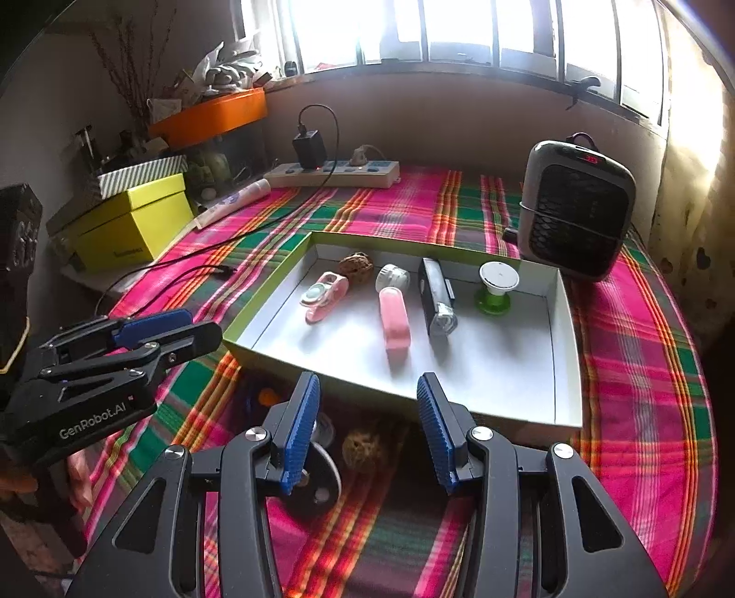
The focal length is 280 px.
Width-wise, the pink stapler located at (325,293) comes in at 3 cm.
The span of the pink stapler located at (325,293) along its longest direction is 4 cm.
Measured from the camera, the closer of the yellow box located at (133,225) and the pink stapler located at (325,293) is the pink stapler.
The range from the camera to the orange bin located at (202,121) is 39 cm.
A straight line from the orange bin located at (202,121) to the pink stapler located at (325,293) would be 47 cm long.
